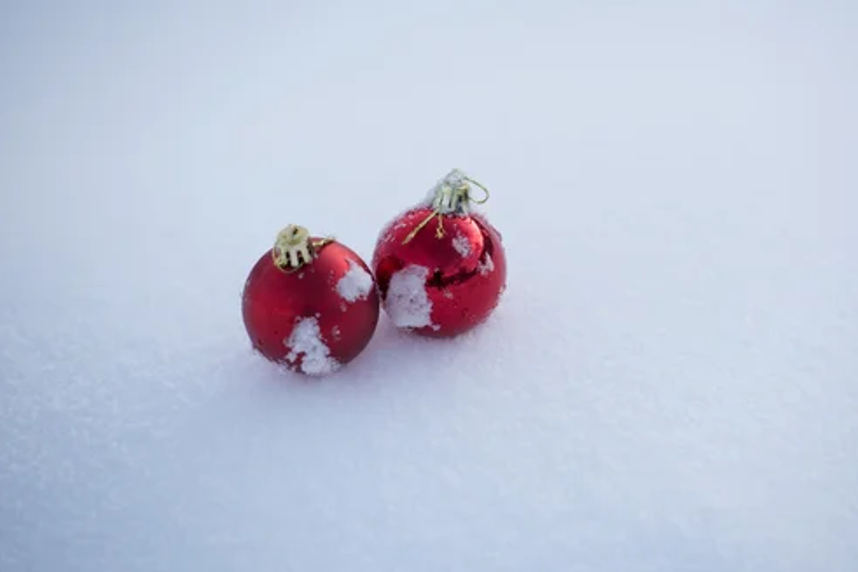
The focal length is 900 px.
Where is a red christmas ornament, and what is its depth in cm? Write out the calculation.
Position in the image: (441, 263)
Edge pixels: (427, 334), (458, 172)
Size in the image = √((458 - 427)² + (334 - 172)²) = 165 px
True size ≈ 7.1 cm
Distance from the camera = focal length · true size / size in the image = 900 · 7.1 / 165 = 38.7 cm
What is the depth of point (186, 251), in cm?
48.1
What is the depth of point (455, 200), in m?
0.387
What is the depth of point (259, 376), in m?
0.393
